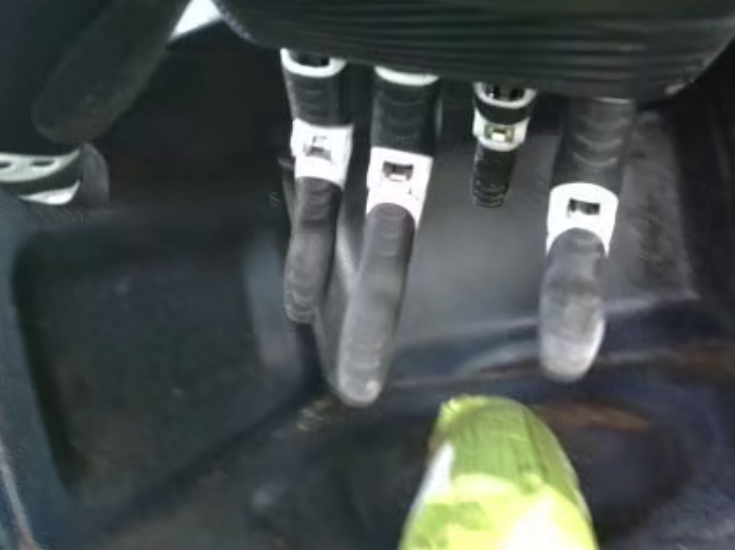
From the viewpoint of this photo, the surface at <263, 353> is 449 mm away.
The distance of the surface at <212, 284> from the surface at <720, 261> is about 334 mm.
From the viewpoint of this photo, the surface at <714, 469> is 230 mm away.
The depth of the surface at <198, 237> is 399 mm.
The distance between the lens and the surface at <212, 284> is 413 mm.
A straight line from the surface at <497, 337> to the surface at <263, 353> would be 169 mm long.
